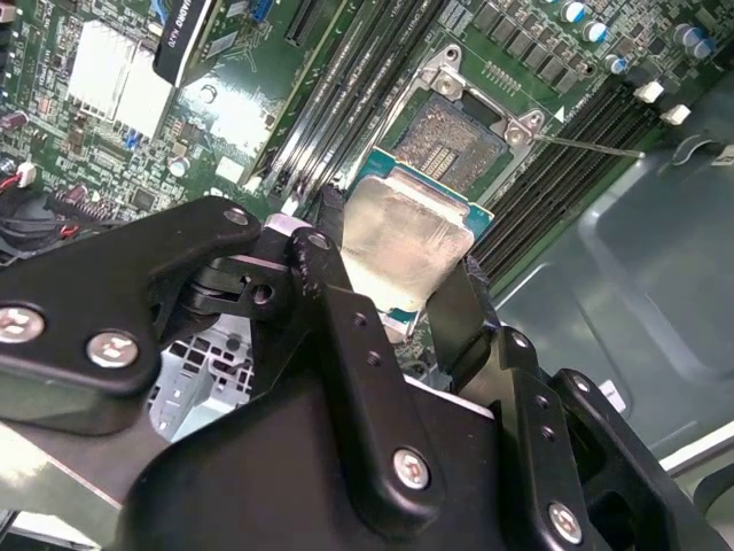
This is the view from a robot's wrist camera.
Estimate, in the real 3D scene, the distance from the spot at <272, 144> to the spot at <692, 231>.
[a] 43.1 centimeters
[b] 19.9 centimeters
b
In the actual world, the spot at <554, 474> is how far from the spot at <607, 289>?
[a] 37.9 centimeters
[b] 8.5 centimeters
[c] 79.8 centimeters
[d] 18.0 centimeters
d
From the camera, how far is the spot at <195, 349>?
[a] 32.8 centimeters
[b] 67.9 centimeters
a
